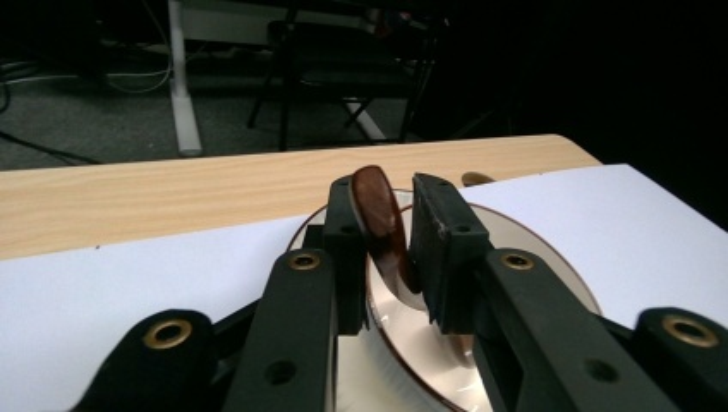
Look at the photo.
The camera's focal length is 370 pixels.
### Between the surface at (503,315) and the surface at (182,26), what's the distance?
I get 148.8 cm.

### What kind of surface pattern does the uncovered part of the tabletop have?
It has a light wood grain pattern.

### Measure the surface at (143,167) to the surface at (478,265), straight line.
About 30.2 cm, straight-line.

### Distance of the handle at (382,227) relative to the surface at (505,344)?
About 3.5 cm, straight-line.

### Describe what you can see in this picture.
Your black gripper is holding a brown-handled object above pale, brown-rimmed dishware on a white sheet that partly covers a light wooden table, with a dark chair and a grey floor behind.

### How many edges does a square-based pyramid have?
Eight edges

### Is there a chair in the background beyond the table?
Yes, there is.

### I'm trying to figure out how much farther back the surface at (182,26) is than the handle at (382,227). Any idea?
Roughly 117.0 cm farther from the camera.

